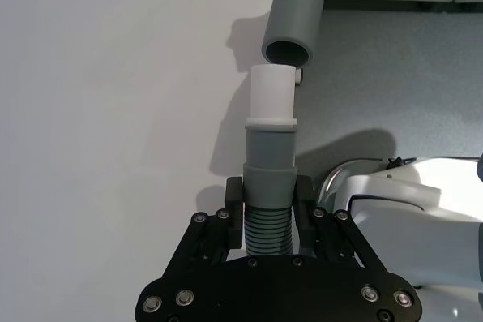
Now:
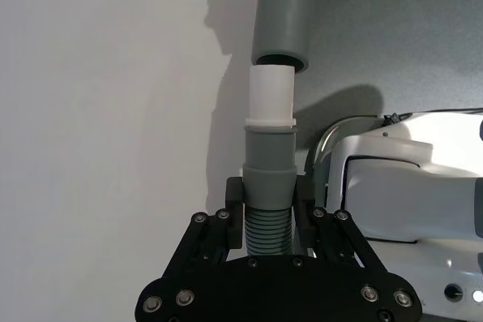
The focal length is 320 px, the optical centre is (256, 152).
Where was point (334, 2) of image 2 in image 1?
[343, 52]
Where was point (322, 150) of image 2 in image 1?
[326, 190]
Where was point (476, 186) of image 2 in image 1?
[480, 229]
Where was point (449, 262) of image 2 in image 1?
[455, 311]
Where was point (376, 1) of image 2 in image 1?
[382, 52]
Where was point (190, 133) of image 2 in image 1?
[202, 150]
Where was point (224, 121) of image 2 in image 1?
[233, 140]
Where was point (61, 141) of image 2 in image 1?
[83, 151]
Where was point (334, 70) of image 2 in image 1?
[341, 113]
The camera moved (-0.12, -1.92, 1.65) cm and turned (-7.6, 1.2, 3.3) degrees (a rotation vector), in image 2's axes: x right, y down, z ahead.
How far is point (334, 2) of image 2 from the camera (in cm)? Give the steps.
In image 1: (343, 52)
Lens distortion: small
Without the rotation = (343, 52) rotated by (7.6, -1.2, -3.3) degrees = (333, -1)
Parallax in y = -1 - 2 = -3 px, too small to triangulate
Depth by eye ≈ 104.0 cm
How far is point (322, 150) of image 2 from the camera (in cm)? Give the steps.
In image 1: (326, 190)
Lens distortion: small
Without the rotation = (326, 190) rotated by (7.6, -1.2, -3.3) degrees = (319, 143)
Parallax in y = 143 - 150 = -7 px, too small to triangulate
Depth by eye ≈ 85.6 cm
